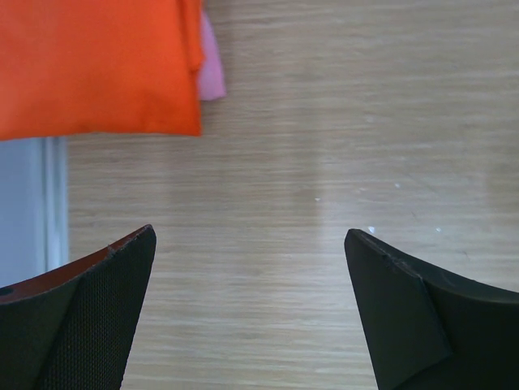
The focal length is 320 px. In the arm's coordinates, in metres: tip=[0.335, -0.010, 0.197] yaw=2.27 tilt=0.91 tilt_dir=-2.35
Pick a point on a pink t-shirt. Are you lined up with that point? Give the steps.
Pink t-shirt: pixel (211, 66)
Spot straight below the gripper: (275, 219)
Gap right in the picture ≈ -0.060 m
Gap up in the picture ≈ 0.150 m
Picture right, in the arm's axes = (cos(yaw), sin(yaw)) = (cos(2.27), sin(2.27)) = (-0.644, 0.765)
Picture up, in the arm's axes = (-sin(yaw), cos(yaw)) = (-0.765, -0.644)
Move = gap right × picture right + gap up × picture up = -0.060 × (-0.644, 0.765) + 0.150 × (-0.765, -0.644) = (-0.076, -0.143) m
Goal = tip + move = (0.335, -0.010) + (-0.076, -0.143) = (0.259, -0.153) m
Distance to move = √((-0.076)² + (-0.143)²) = 0.162 m
Lined up (within 0.02 m)? 0.162 ≥ 0.02, so no
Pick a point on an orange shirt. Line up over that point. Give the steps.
Orange shirt: pixel (97, 66)
Spot straight below the gripper: (275, 219)
Gap right in the picture ≈ -0.143 m
Gap up in the picture ≈ 0.131 m
Picture right, in the arm's axes = (cos(yaw), sin(yaw)) = (cos(2.27), sin(2.27)) = (-0.644, 0.765)
Picture up, in the arm's axes = (-sin(yaw), cos(yaw)) = (-0.765, -0.644)
Move = gap right × picture right + gap up × picture up = -0.143 × (-0.644, 0.765) + 0.131 × (-0.765, -0.644) = (-0.008, -0.194) m
Goal = tip + move = (0.335, -0.010) + (-0.008, -0.194) = (0.327, -0.204) m
Distance to move = √((-0.008)² + (-0.194)²) = 0.194 m
Lined up before the move (within 0.02 m)? 0.194 ≥ 0.02, so no
